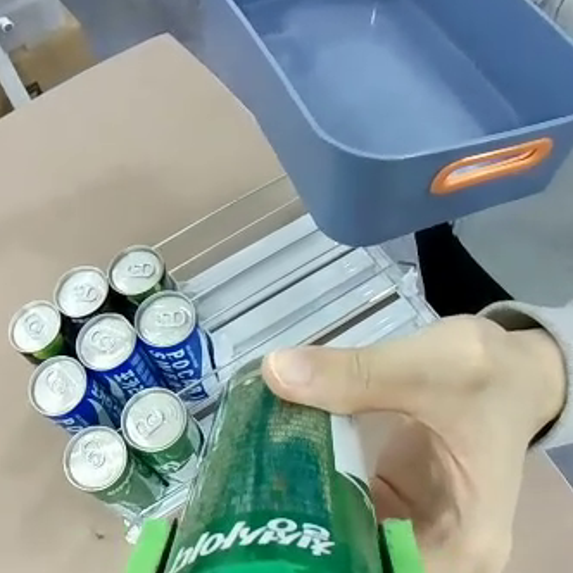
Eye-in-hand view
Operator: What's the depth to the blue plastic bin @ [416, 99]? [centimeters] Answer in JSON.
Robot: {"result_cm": 42.2}
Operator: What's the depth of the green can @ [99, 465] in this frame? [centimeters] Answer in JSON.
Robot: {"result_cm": 45.8}
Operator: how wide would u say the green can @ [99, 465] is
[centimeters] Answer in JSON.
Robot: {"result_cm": 4.3}
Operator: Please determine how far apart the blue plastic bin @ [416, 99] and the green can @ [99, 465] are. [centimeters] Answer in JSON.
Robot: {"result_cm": 36.6}
